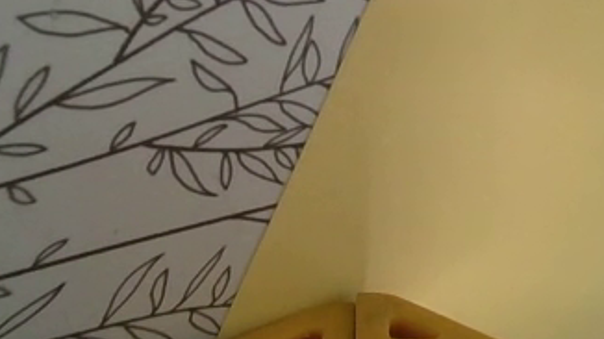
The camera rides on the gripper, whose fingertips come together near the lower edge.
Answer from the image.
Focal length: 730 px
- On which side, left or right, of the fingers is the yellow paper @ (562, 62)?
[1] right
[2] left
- 1
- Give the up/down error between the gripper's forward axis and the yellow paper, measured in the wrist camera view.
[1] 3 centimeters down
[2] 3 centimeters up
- 2
